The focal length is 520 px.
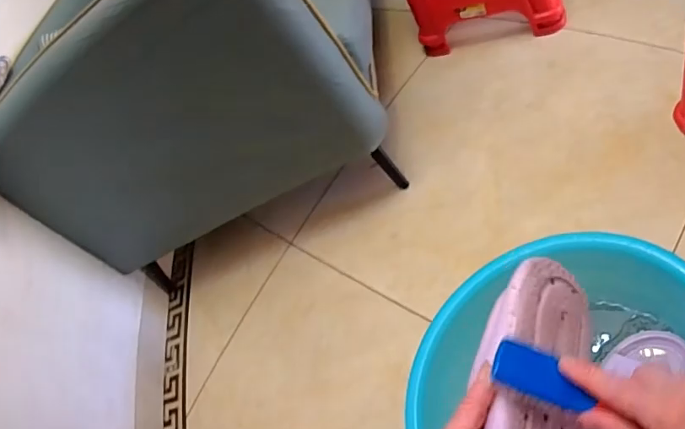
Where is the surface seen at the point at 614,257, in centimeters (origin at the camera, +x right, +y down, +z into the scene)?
(29.3, 4.4, 50.9)

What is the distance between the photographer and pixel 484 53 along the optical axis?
48.88 inches

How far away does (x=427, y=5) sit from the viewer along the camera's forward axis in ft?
3.993

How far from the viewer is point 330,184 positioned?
51.09 inches

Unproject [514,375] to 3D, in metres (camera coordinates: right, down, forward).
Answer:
(0.108, 0.103, 0.308)

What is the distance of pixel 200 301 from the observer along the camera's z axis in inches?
53.17

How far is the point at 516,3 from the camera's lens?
3.733 feet

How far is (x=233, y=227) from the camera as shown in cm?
143.1

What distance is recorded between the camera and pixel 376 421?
2.933 ft

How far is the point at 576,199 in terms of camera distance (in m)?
0.904

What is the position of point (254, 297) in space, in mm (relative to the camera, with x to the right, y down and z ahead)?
(-215, 192, 1236)

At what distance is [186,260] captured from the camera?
1.490 m
